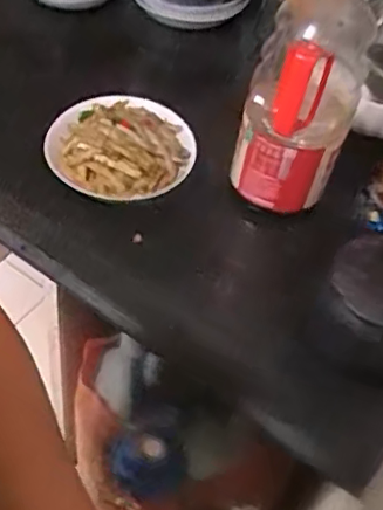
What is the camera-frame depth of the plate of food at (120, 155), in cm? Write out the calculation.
Edge pixels: (42, 148), (197, 148)
Real size parallel to the image plane: about 19.4 cm
Size in the image = 197 - 42 = 155 px
Focal length: about 670 px
Distance = focal length * real size / size in the image = 670 * 19.4 / 155 = 83.9 cm
